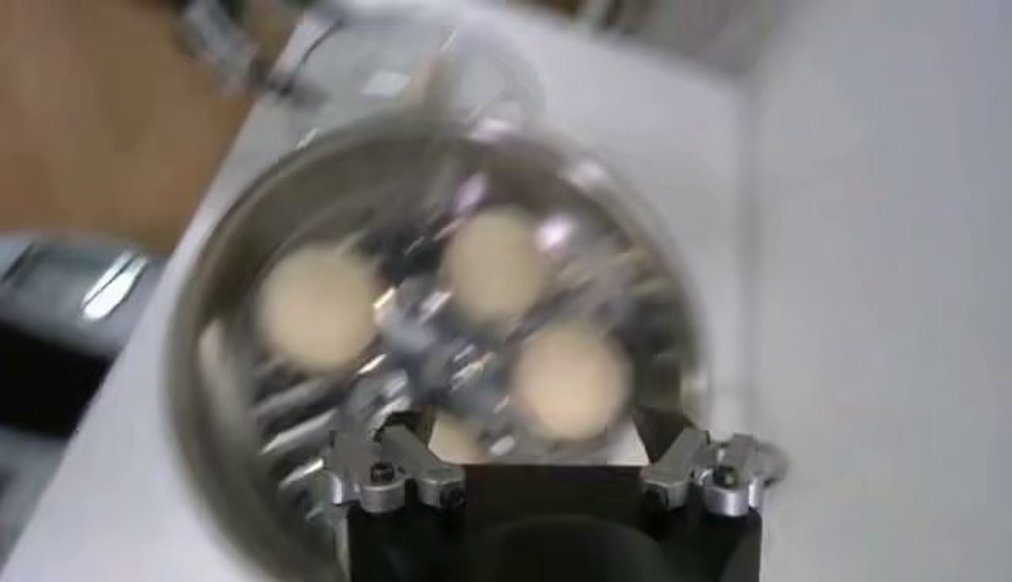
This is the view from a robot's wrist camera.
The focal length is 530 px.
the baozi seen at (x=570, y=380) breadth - 6.9cm
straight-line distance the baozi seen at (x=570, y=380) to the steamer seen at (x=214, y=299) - 21.0cm
